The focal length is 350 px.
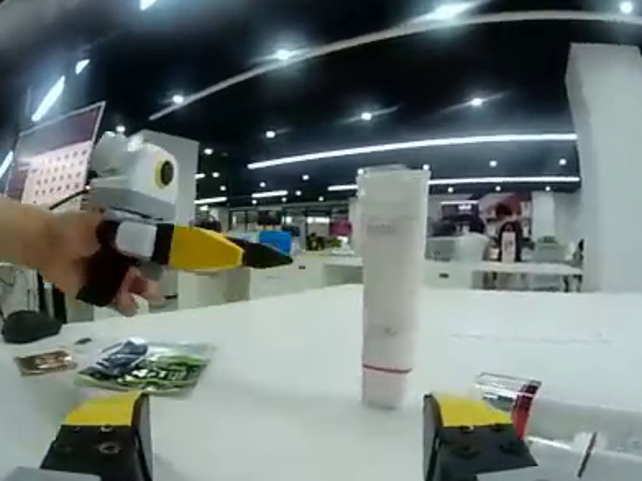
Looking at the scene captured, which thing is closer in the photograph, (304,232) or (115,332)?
(115,332)

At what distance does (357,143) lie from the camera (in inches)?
197.55

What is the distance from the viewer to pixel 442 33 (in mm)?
2657

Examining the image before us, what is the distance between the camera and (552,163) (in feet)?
15.157

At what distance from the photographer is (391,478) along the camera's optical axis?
0.161 metres

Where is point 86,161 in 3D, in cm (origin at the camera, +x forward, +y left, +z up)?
(55.8, 45.7, 16.0)

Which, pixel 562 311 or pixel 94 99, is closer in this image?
pixel 562 311

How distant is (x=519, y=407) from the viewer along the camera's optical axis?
0.175 m

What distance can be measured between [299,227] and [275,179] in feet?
2.713

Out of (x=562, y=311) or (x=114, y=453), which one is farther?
(x=562, y=311)

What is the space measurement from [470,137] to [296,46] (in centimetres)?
289.1

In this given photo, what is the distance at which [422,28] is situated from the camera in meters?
2.426

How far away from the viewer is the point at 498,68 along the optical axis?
9.854 feet

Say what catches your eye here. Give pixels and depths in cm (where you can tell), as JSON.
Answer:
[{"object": "tube", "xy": [389, 286], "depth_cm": 25.8}, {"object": "fallen bottles", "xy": [600, 445]}]

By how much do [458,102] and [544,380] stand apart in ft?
14.212

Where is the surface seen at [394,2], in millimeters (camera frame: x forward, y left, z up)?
(2309, -653, 1935)

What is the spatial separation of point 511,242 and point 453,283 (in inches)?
47.58

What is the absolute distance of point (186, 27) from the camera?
2.602 meters
